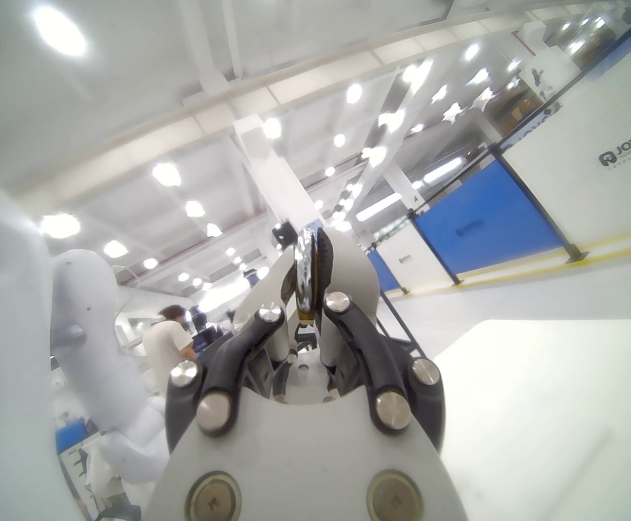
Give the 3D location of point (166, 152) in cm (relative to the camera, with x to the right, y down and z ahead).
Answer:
(-152.7, -106.6, 247.9)

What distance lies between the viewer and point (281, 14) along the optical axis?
7.927ft

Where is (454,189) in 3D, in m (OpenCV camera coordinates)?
(1.622, -0.700, 2.581)

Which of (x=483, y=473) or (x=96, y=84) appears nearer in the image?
(x=483, y=473)

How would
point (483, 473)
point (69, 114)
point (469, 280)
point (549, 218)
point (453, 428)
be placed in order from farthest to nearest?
point (469, 280) → point (69, 114) → point (549, 218) → point (453, 428) → point (483, 473)

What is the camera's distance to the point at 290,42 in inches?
107.53

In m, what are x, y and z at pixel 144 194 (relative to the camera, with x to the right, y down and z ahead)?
(-2.287, -0.801, 3.216)

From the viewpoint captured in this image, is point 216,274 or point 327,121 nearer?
point 327,121

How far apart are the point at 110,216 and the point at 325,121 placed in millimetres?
3459

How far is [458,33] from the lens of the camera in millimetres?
3375

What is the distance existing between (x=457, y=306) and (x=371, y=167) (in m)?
3.644

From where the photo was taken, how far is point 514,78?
15.430 ft

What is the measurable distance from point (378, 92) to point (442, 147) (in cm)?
316.8

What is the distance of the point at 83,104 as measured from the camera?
6.972 ft

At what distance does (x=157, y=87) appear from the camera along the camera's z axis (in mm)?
2407

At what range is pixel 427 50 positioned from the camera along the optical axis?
321.9 cm

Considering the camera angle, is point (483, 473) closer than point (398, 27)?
Yes

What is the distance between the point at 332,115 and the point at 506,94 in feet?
13.750

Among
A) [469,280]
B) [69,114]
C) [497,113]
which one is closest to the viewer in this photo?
[69,114]

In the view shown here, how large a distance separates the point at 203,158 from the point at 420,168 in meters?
5.442

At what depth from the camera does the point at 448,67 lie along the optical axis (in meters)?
3.829

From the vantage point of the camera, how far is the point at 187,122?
2567 millimetres

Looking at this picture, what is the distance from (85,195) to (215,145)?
5.181 feet
